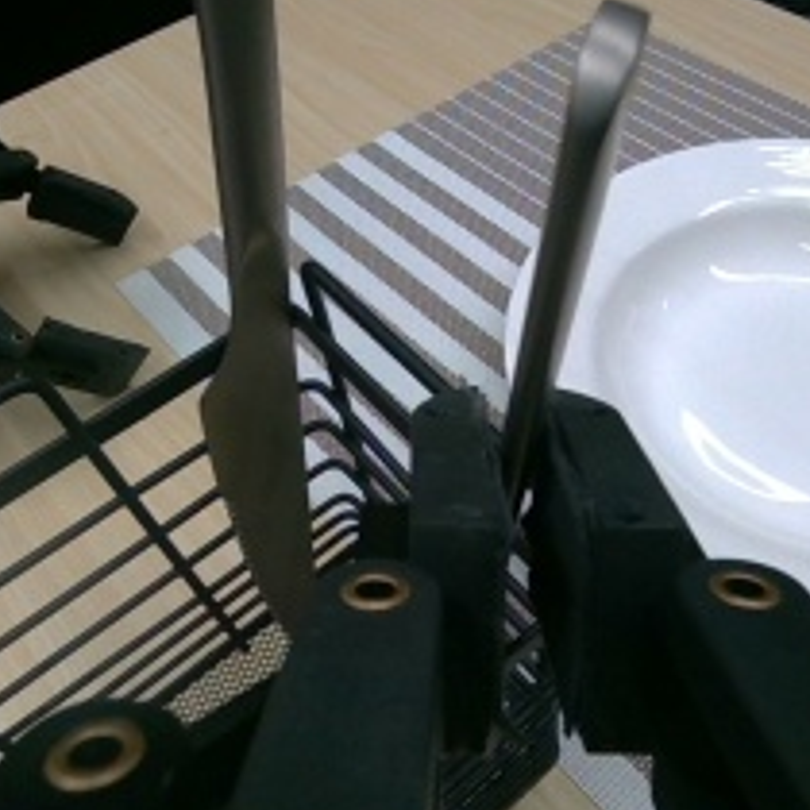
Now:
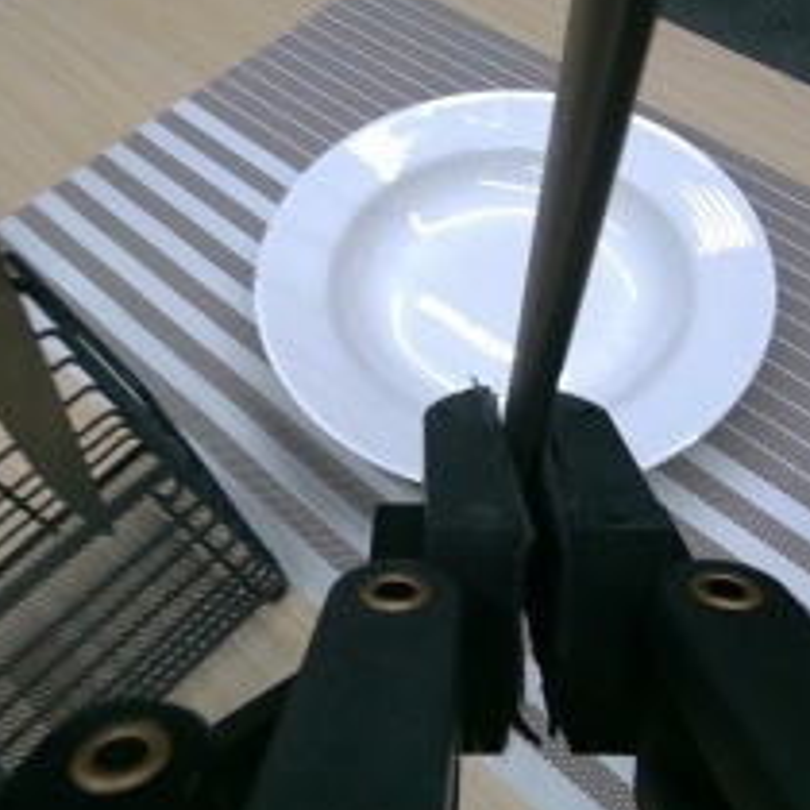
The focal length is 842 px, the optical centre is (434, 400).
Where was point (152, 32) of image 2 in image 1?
[352, 61]
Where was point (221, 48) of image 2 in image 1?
[431, 81]
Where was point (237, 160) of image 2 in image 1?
[452, 201]
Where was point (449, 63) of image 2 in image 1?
[697, 112]
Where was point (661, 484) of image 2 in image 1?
out of view
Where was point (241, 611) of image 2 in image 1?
[502, 796]
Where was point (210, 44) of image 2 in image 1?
[418, 76]
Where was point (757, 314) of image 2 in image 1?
out of view
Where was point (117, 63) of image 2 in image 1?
[313, 90]
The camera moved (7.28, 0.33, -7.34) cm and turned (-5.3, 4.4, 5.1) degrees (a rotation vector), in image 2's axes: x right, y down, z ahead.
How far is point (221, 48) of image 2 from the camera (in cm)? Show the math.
In image 1: (431, 81)
Lens distortion: small
With the camera's turn undone = (431, 81) rotated by (5.3, -4.4, -5.1) degrees = (332, -9)
Disparity in x = 332 − 221 = 111 px
Pixels from centre = 332 − 434 = -102 px
Depth = (focal length × move right − pixels from centre × move ahead) ÷ disparity = (842 × 7.28 − (-102) × (-7.34)) ÷ 111 = (6129.76 − 748.68) ÷ 111 = 5381.08 ÷ 111 = 48.5 cm
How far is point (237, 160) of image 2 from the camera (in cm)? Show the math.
In image 1: (452, 201)
Lens distortion: small
With the camera's turn undone = (452, 201) rotated by (5.3, -4.4, -5.1) degrees = (365, 118)
Disparity in x = 365 − 237 = 128 px
Pixels from centre = 365 − 434 = -69 px
Depth = (focal length × move right − pixels from centre × move ahead) ÷ disparity = (842 × 7.28 − (-69) × (-7.34)) ÷ 128 = (6129.76 − 506.46) ÷ 128 = 5623.3 ÷ 128 = 43.9 cm
